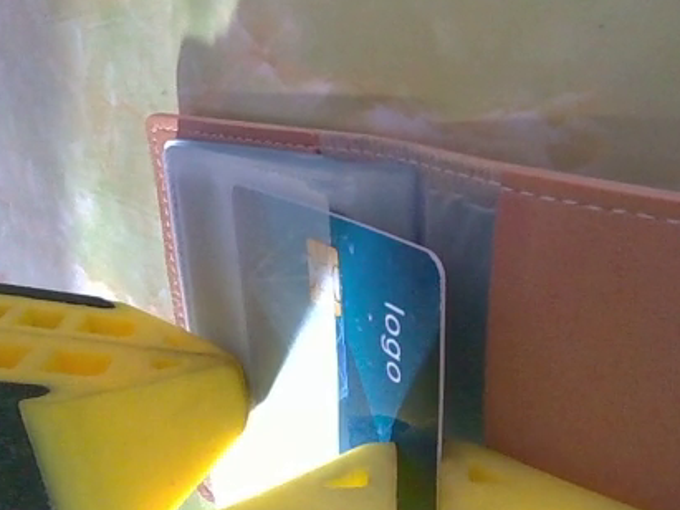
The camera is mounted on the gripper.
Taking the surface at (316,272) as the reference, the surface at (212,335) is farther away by 0.040 meters.
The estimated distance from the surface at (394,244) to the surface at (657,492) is 0.048 meters.
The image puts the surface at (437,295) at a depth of 0.085 meters.
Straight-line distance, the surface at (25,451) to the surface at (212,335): 0.050 meters.
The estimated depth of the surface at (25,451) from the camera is 0.103 meters.
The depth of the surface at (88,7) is 0.175 meters.
